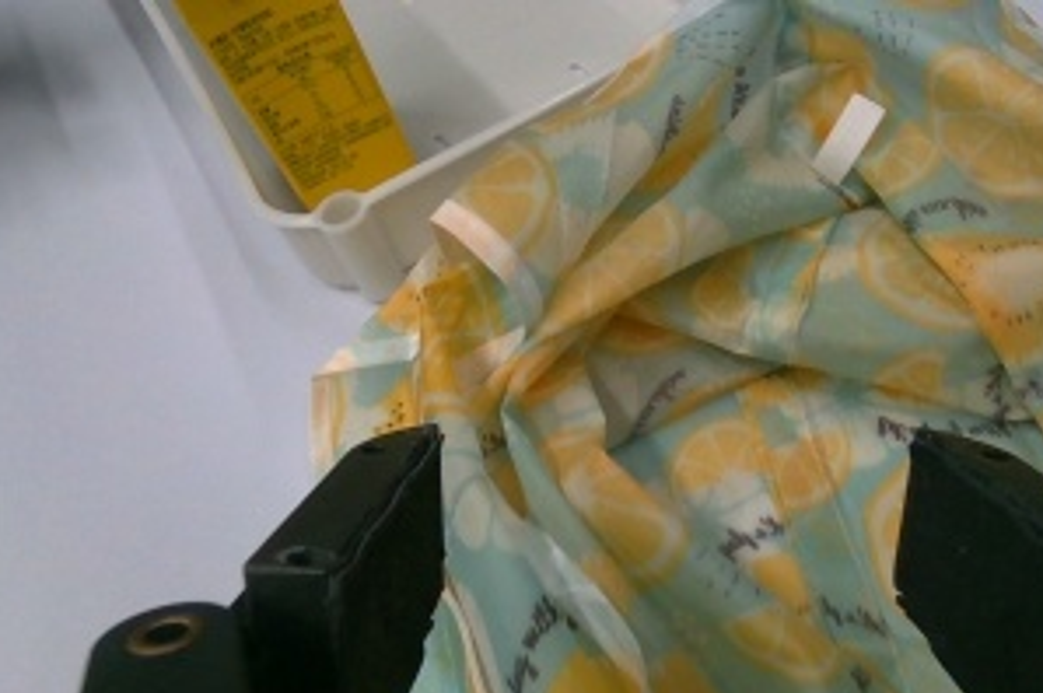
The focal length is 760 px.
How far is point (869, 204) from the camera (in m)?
0.23
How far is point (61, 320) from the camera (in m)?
0.28
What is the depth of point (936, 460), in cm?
9.0
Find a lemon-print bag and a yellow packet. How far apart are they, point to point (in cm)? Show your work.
Lemon-print bag: pixel (750, 278), depth ~ 21.4 cm
Yellow packet: pixel (281, 43), depth ~ 22.3 cm
Offset across the image ~ 15.3 cm
Depth offset = 22.3 - 21.4 = 0.9 cm
Distance = sqrt(offset across the image**2 + depth offset**2) = sqrt(15.3**2 + 0.9**2) = 15.3 cm
